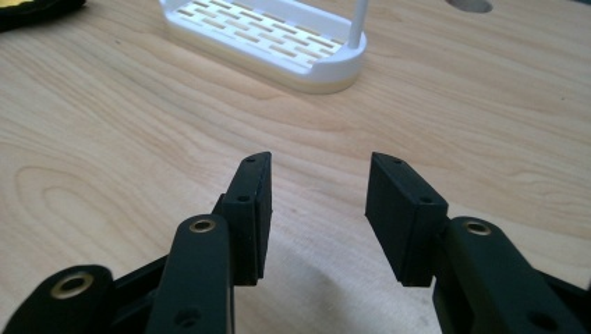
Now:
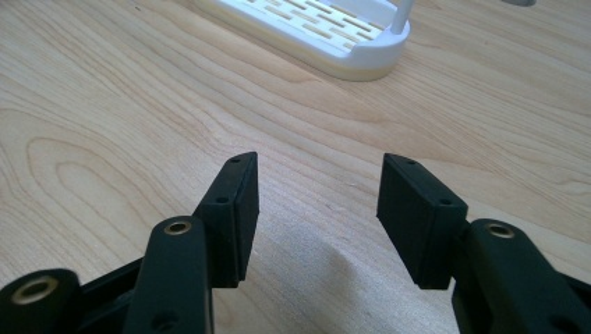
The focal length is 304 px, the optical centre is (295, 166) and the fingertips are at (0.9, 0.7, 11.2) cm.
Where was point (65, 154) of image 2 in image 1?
[51, 180]
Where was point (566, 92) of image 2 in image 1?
[520, 90]
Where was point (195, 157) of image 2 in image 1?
[171, 175]
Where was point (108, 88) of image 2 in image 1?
[90, 117]
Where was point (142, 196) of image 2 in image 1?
[123, 214]
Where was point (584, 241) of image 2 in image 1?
[533, 226]
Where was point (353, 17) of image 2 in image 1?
[317, 35]
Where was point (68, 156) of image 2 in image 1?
[54, 182]
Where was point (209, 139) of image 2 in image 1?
[184, 158]
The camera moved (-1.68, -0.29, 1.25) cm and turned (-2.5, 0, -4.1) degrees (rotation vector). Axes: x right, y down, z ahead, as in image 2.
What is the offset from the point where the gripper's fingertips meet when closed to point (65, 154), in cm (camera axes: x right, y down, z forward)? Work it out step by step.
Same point in image 1: (51, 180)
Lens distortion: small
Corrected for the turn = (51, 180) rotated by (2.5, 0, 4.1) degrees = (51, 149)
Disparity in x = 51 - 65 = -14 px
Pixels from centre = 51 - 295 = -244 px
Depth = (focal length * move right - pixels from centre * move ahead) / disparity = (304 * (-1.68) - (-244) * 1.25) / (-14) = (-510.72 - (-305)) / (-14) = -205.72 / (-14) = 14.7 cm
Right of the camera = (x - centre x) * depth / focal length = (65 - 295) * 14.7 / 304 = -11.1 cm
Down from the camera = (y - centre y) * depth / focal length = (154 - 166) * 14.7 / 304 = -0.6 cm
From the fingertips = (right, down, depth) - fingertips = (-11.1, -0.6, 14.7) - (0.9, 0.7, 11.2) = (-12.0, -1.3, 3.5) cm
Between the fingers? no
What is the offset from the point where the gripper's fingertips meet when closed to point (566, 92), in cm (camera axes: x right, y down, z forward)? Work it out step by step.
Same point in image 1: (520, 90)
Lens distortion: small
Corrected for the turn = (520, 90) rotated by (2.5, 0, 4.1) degrees = (528, 92)
Disparity in x = 528 - 566 = -38 px
Pixels from centre = 528 - 295 = 233 px
Depth = (focal length * move right - pixels from centre * move ahead) / disparity = (304 * (-1.68) - 233 * 1.25) / (-38) = (-510.72 - 291.25) / (-38) = -801.97 / (-38) = 21.1 cm
Right of the camera: about 19.0 cm
Down from the camera: about -5.2 cm
From the fingertips = (right, down, depth) - fingertips = (19.0, -5.2, 21.1) - (0.9, 0.7, 11.2) = (18.1, -5.9, 9.9) cm
Between the fingers? no
